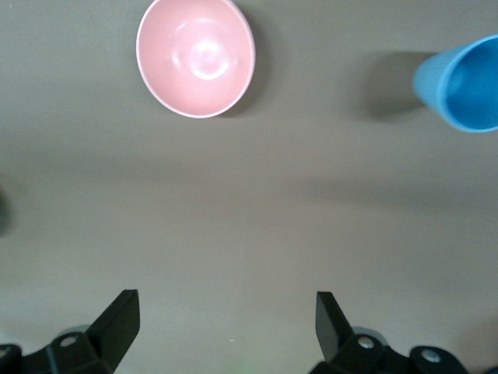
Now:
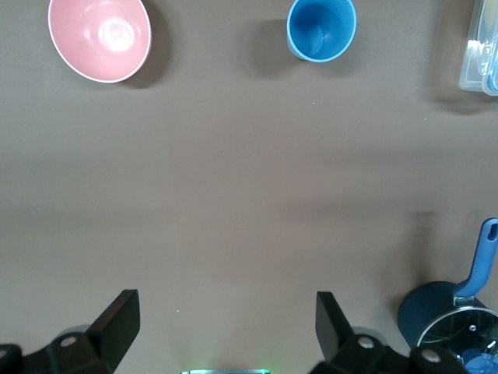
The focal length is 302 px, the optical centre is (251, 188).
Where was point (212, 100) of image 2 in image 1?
[308, 139]
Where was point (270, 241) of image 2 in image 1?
[345, 291]
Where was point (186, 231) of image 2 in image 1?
[255, 269]
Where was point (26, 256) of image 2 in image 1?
[90, 269]
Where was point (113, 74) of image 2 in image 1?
[201, 107]
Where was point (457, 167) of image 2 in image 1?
out of view
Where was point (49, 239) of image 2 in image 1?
[113, 257]
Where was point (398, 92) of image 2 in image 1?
out of view
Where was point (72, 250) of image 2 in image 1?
[135, 270]
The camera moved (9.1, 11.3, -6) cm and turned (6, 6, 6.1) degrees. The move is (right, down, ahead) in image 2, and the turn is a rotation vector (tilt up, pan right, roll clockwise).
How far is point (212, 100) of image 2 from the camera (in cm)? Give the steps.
In image 1: (308, 139)
Lens distortion: small
Without the rotation = (308, 139) rotated by (-6, -6, -6.1) degrees = (272, 167)
Parallax in y = 167 - 100 = 67 px
Pixels from centre = 167 - 188 = -21 px
Depth = (focal length * move down - pixels from centre * move ahead) / parallax = (302 * 11.3 - (-21) * (-6)) / 67 = (3412.6 - 126) / 67 = 3286.6 / 67 = 49.1 cm
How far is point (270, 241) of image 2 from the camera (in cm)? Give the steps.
In image 1: (345, 291)
Lens distortion: small
Without the rotation = (345, 291) rotated by (-6, -6, -6.1) degrees = (326, 315)
Parallax in y = 315 - 241 = 74 px
Pixels from centre = 315 - 188 = 127 px
Depth = (focal length * move down - pixels from centre * move ahead) / parallax = (302 * 11.3 - 127 * (-6)) / 74 = (3412.6 - (-762)) / 74 = 4174.6 / 74 = 56.4 cm
